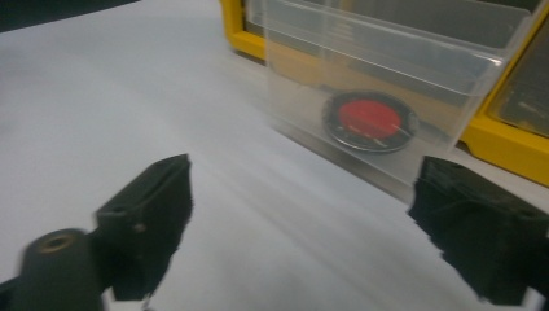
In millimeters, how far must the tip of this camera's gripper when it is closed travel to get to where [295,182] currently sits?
76

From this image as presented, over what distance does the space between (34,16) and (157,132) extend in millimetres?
350

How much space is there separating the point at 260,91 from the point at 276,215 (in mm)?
139

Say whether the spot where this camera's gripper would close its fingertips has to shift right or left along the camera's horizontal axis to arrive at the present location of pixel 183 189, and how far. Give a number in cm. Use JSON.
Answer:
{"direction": "left", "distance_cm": 3.6}

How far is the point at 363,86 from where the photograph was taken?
140 millimetres

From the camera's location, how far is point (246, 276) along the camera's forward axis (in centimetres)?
14.3

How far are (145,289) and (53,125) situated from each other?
0.232 m

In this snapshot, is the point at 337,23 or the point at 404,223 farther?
the point at 404,223

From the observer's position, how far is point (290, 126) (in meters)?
0.229

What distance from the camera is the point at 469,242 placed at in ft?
0.236

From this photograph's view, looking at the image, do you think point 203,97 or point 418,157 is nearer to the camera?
point 418,157

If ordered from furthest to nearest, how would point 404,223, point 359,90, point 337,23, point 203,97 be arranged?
point 203,97 → point 404,223 → point 359,90 → point 337,23

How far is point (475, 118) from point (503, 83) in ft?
0.088

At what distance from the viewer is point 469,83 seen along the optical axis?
0.101 meters

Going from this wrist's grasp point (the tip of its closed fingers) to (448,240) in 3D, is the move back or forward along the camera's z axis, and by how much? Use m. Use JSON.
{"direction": "back", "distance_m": 0.034}

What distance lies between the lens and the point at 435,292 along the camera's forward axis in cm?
13.6

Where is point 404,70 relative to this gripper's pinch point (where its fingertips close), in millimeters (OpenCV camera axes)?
(44, -41, 1)

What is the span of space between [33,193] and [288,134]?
0.583ft

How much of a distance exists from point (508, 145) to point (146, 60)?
34.2 cm

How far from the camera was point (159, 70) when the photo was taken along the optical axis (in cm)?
29.9

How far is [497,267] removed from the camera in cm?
6.5

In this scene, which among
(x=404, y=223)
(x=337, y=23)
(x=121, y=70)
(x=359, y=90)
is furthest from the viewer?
(x=121, y=70)

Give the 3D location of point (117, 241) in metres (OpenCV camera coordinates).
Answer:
(-0.035, 0.020, 0.063)

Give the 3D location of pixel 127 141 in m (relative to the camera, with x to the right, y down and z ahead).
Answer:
(-0.114, -0.010, 0.217)

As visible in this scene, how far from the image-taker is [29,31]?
1.242 feet

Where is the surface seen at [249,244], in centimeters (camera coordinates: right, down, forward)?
(-1.4, 4.9, 15.5)

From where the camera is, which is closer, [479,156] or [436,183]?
[436,183]
